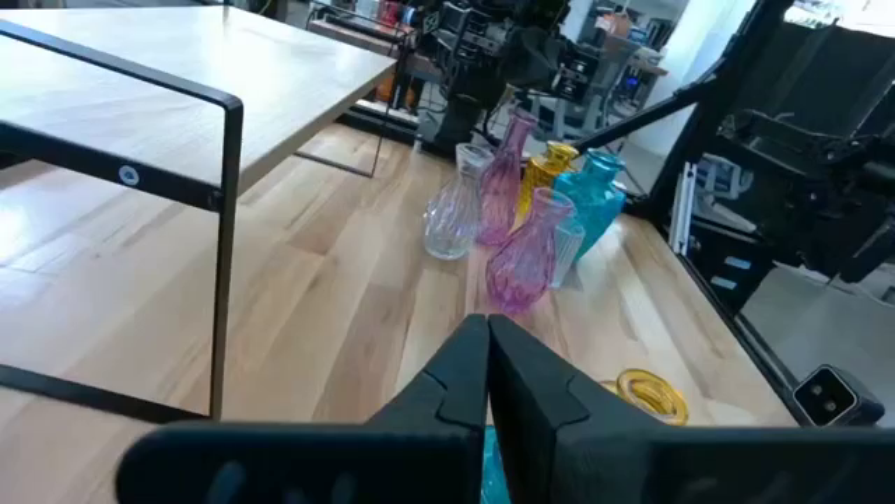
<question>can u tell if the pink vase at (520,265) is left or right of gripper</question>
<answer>Right</answer>
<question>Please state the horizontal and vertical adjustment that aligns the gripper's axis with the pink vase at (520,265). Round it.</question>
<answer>5 centimetres to the right, 9 centimetres down</answer>
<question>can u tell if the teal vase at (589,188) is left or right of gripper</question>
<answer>Right</answer>
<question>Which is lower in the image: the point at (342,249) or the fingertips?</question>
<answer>The fingertips</answer>
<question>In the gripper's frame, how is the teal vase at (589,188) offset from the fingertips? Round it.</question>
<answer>14 centimetres to the right, 5 centimetres down, 40 centimetres forward</answer>
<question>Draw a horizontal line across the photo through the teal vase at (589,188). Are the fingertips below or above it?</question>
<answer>Below</answer>
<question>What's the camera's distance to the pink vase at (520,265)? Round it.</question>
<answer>~40 centimetres</answer>
